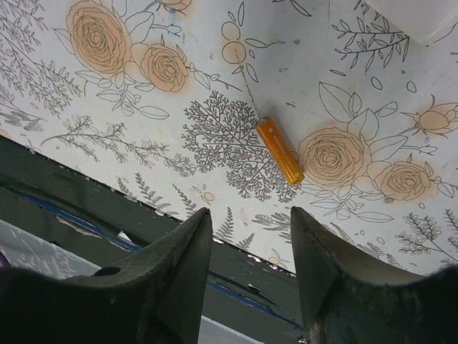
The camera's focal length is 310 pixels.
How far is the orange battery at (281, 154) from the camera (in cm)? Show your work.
Real size ≈ 4.2 cm
Endpoints: (261, 119), (298, 182)
Size in the image = sqrt((298 - 261)^2 + (182 - 119)^2) = 73 px
Distance = focal length * real size / size in the image = 310 * 4.2 / 73 = 17.8 cm
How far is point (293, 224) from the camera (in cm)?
14.6
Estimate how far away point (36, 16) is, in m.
0.174
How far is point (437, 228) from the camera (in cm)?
18.4
